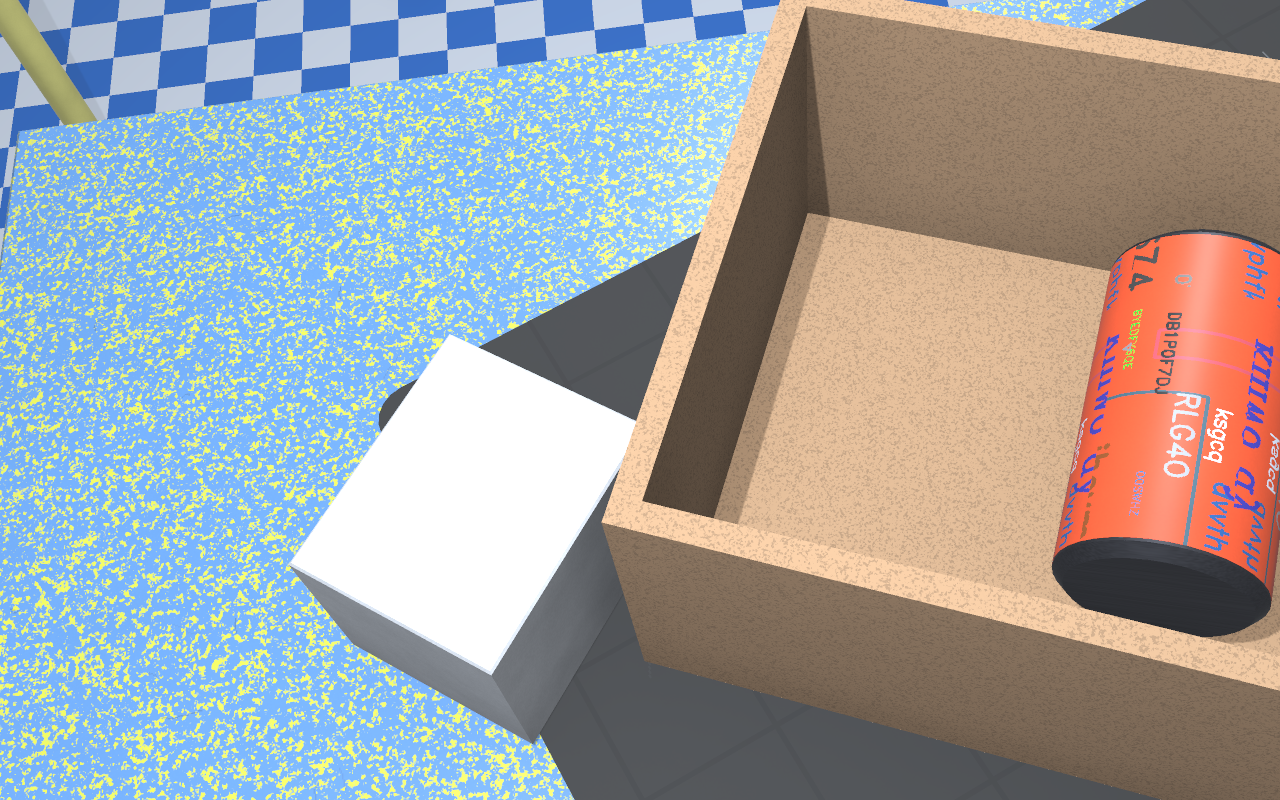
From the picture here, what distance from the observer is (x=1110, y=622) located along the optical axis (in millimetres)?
390

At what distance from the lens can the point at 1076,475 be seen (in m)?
0.489

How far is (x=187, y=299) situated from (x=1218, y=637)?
0.409 metres

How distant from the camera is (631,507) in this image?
16.46 inches

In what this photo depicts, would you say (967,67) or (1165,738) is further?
(967,67)

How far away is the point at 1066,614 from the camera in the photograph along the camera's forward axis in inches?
15.42

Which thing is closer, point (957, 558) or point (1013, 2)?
point (957, 558)

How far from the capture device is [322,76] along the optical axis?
5.181ft

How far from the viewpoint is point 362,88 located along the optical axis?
659 millimetres

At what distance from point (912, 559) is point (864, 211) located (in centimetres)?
14.1

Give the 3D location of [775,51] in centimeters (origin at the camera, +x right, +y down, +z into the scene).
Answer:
(4.3, -11.2, 48.8)

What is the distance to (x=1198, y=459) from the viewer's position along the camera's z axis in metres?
0.463

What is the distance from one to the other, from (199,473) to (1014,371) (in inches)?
12.10

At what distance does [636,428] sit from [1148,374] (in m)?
0.172

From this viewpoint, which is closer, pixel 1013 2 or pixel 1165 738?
pixel 1165 738

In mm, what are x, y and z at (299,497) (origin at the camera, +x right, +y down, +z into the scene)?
(-127, 36, 568)

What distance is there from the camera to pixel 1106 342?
50.7 centimetres

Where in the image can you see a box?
(477, 537)
